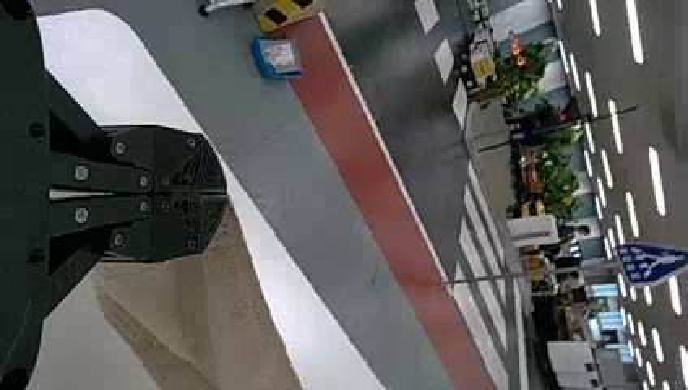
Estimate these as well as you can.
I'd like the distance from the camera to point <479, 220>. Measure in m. 5.94 m.
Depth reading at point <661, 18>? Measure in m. 4.12 m.
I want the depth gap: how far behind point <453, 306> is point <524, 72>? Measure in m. 4.26 m.
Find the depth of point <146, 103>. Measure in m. 0.47 m.
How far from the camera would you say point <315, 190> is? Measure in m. 2.18 m.
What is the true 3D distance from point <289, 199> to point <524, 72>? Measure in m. 8.13 m.
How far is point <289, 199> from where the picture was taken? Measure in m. 1.95 m.
